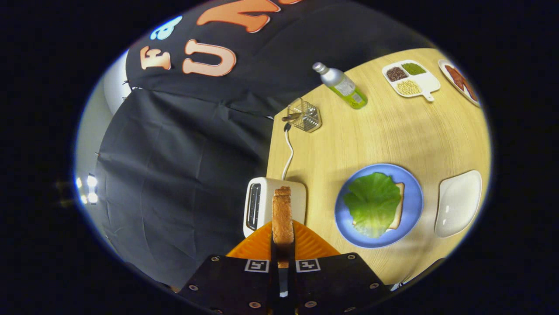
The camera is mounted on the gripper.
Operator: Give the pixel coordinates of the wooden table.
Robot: (375,131)
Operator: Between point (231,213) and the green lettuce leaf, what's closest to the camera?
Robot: the green lettuce leaf
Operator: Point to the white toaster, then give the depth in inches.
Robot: (267,205), 13 inches
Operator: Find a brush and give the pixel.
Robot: I can't answer that: there isn't a brush in the photo.
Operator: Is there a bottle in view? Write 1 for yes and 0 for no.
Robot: 1
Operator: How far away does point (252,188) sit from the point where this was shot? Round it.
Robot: 16 inches
